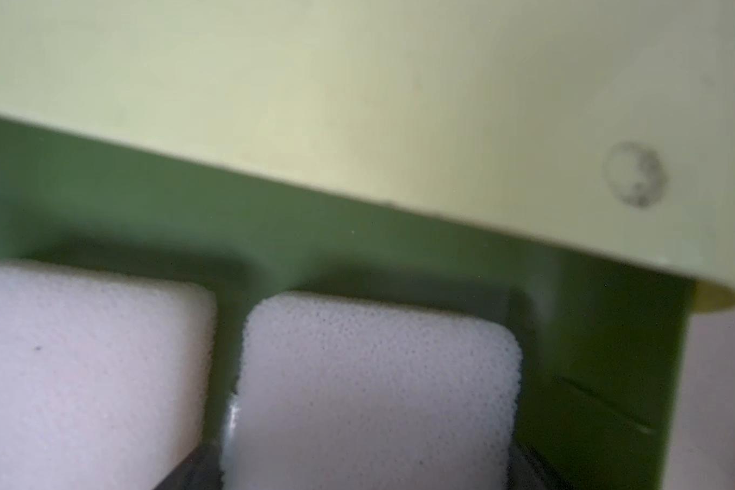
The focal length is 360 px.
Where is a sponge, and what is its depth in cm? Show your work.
Location: (368, 393)
Edges: (226, 438), (506, 473)
Span in pixels = sqrt((506 - 226)^2 + (473 - 438)^2) = 282 px
Real span ≈ 7.1 cm
Distance from the camera = focal length * real span / span in pixels = 360 * 7.1 / 282 = 9.1 cm
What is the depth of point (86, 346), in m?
0.095
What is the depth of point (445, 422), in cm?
9.1
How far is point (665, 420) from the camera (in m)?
0.073
